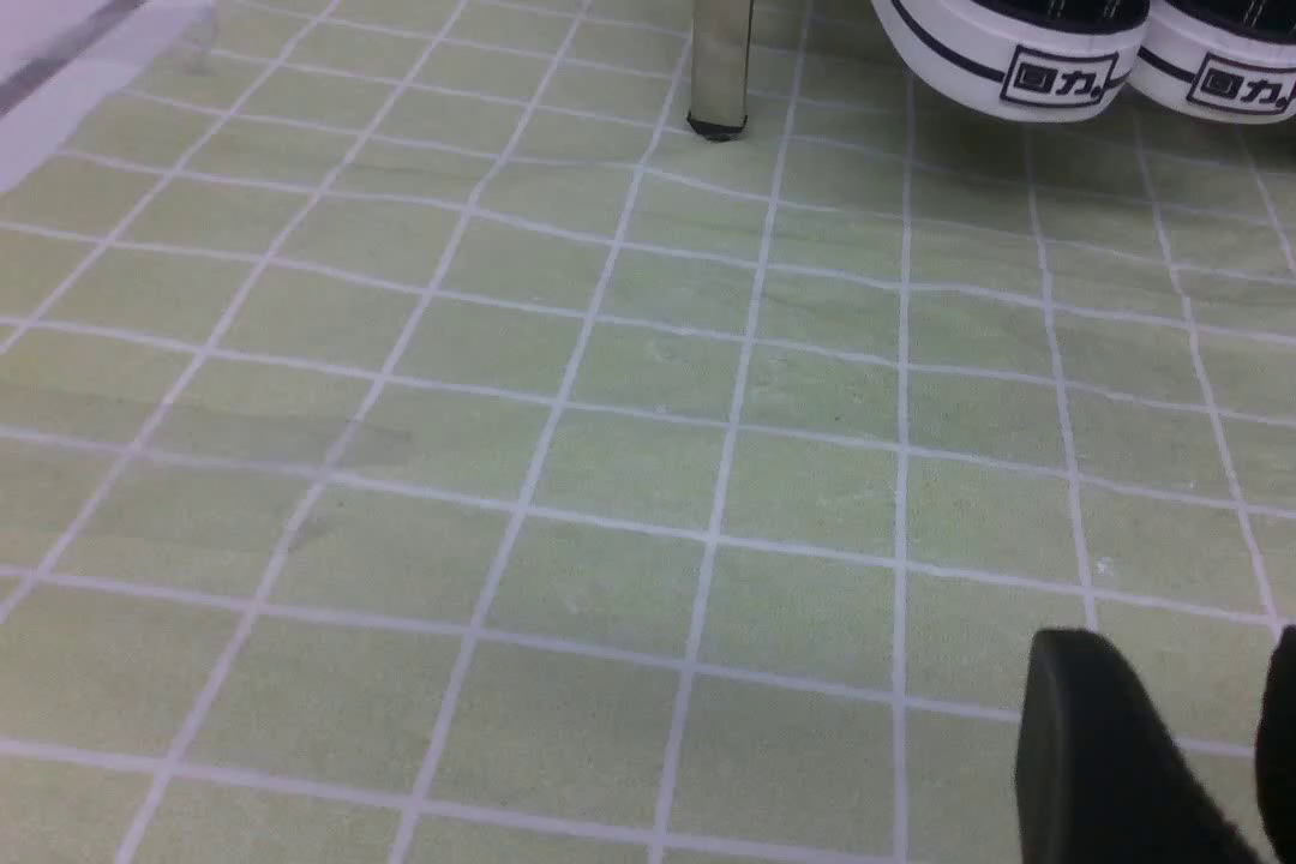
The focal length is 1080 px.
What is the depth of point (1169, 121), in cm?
46.3
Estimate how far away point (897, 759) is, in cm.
23.5
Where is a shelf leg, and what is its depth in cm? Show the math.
Location: (720, 60)
Endpoints: (691, 68), (748, 72)
Apparent size = sqrt((748 - 691)^2 + (72 - 68)^2) = 57 px
Real size ≈ 2.1 cm
Depth = focal length * real size / apparent size = 1080 * 2.1 / 57 = 39.8 cm
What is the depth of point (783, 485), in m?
0.288
